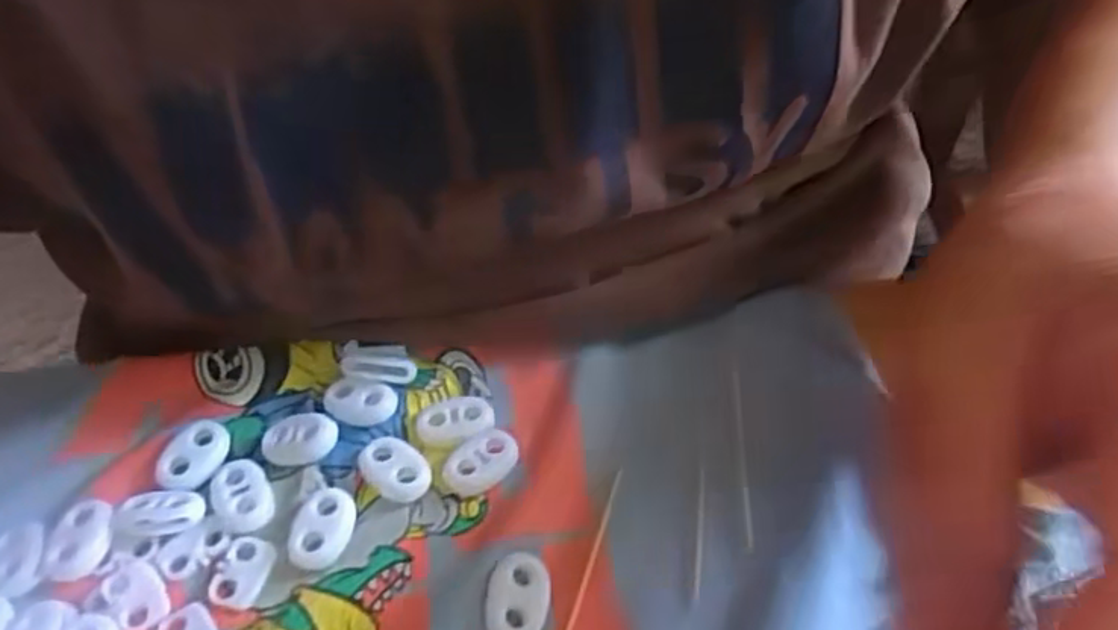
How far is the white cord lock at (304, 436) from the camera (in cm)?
24.1
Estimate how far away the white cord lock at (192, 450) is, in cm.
24.1
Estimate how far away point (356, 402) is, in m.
0.249
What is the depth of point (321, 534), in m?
0.223
